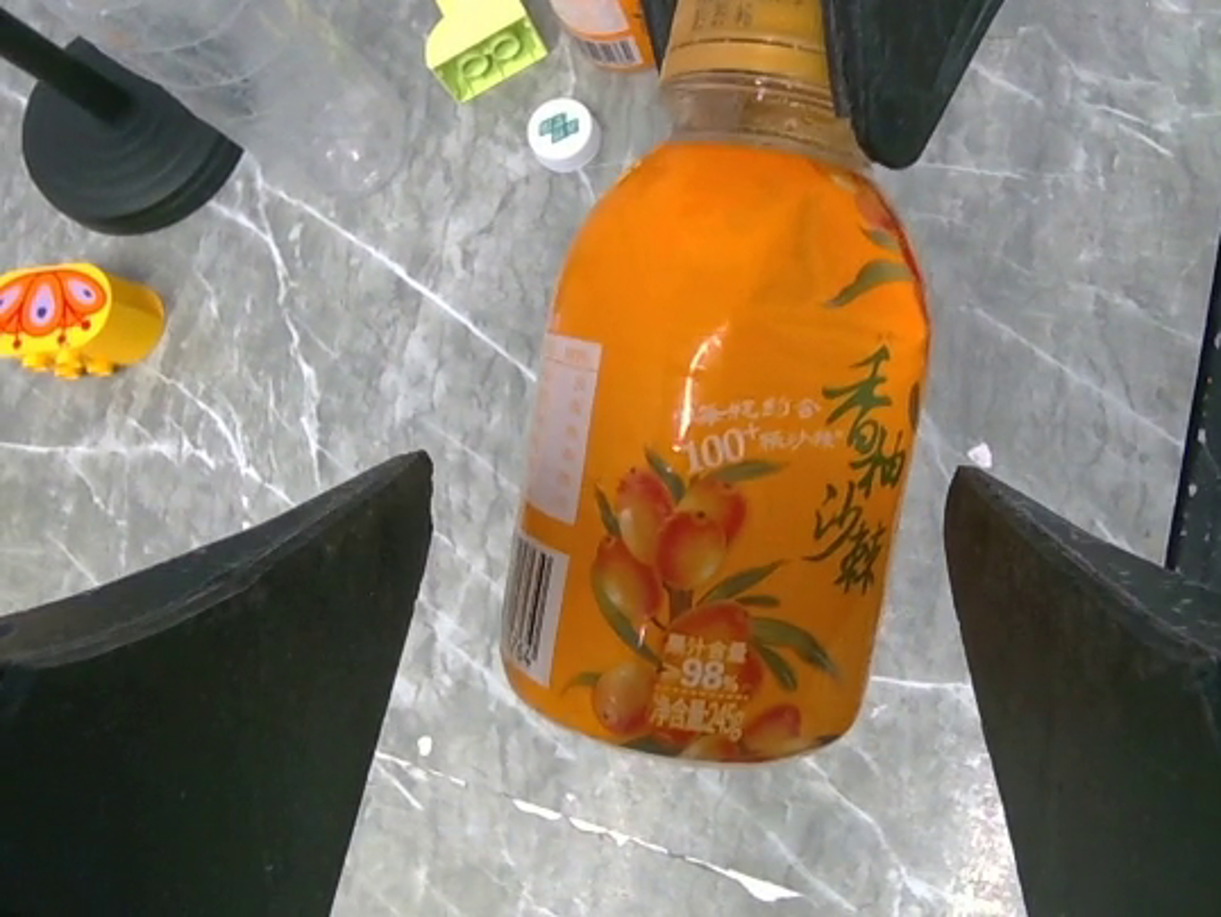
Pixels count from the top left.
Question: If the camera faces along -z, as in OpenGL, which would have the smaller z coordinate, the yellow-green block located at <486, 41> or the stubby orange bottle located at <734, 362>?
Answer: The yellow-green block.

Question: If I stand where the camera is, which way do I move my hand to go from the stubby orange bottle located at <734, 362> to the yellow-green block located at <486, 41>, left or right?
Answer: Left.

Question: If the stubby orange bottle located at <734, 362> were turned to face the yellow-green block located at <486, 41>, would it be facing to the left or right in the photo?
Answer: Left.

